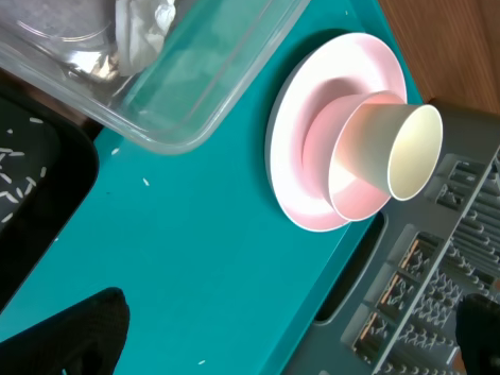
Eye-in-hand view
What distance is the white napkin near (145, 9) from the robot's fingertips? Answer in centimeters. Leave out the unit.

15.5

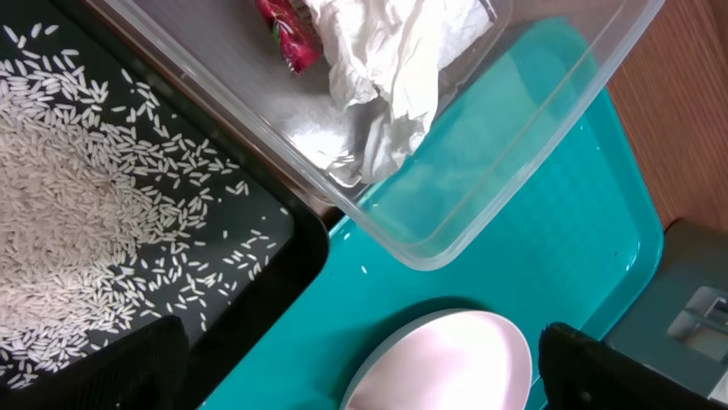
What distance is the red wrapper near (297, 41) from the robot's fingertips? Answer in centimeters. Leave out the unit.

12.6

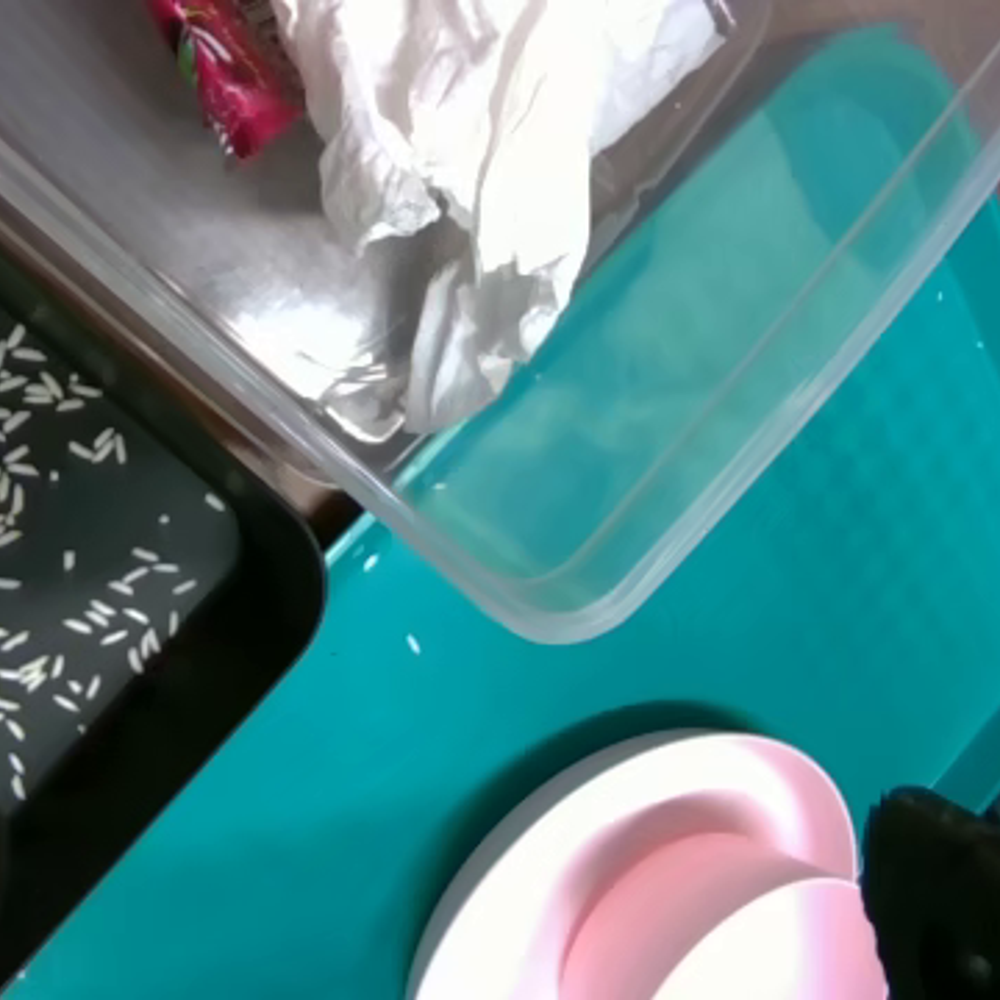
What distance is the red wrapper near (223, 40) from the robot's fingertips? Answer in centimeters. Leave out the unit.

13.9

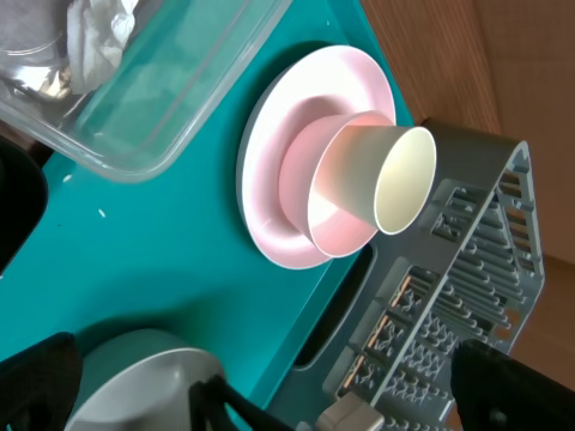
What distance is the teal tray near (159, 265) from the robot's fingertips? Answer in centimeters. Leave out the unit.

19.3

